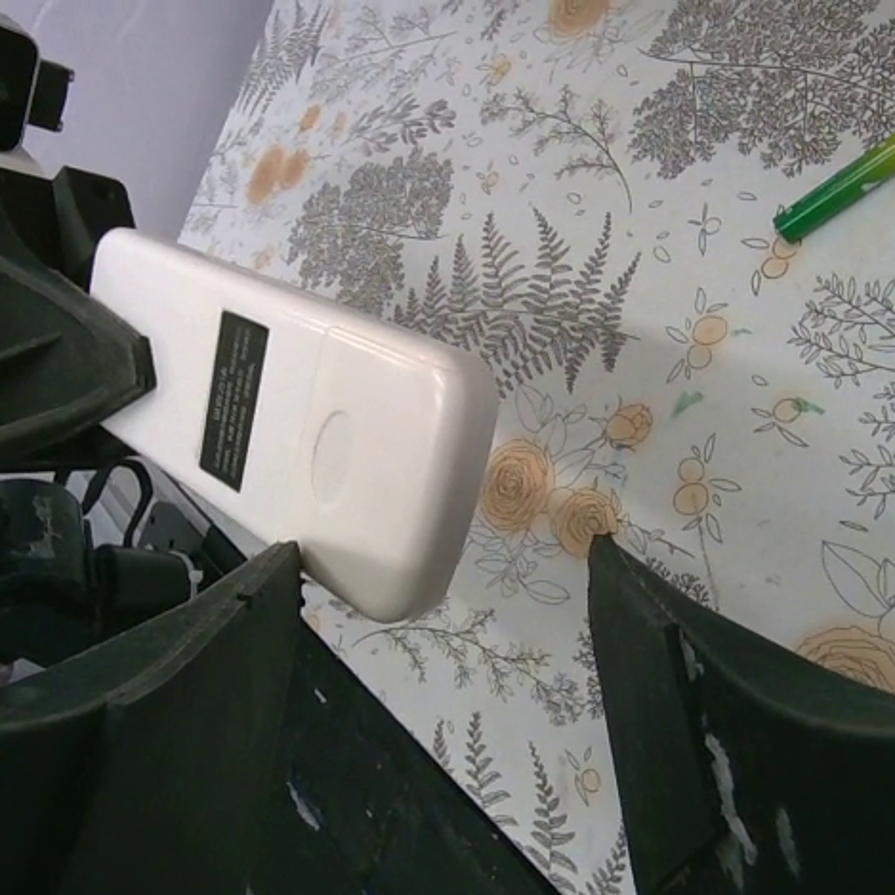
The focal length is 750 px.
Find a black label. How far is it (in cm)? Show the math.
Position in the image: (241, 338)
Endpoints: (219, 479), (246, 319)
Apparent size = sqrt((246 - 219)**2 + (479 - 319)**2) = 162 px
Real size ~ 3.5 cm
Distance = focal length * real size / apparent size = 750 * 3.5 / 162 = 16.2 cm
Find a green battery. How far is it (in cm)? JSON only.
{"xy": [894, 153], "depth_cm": 22.6}
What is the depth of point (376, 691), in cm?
33.7
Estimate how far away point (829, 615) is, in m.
0.22
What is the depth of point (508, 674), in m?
0.29
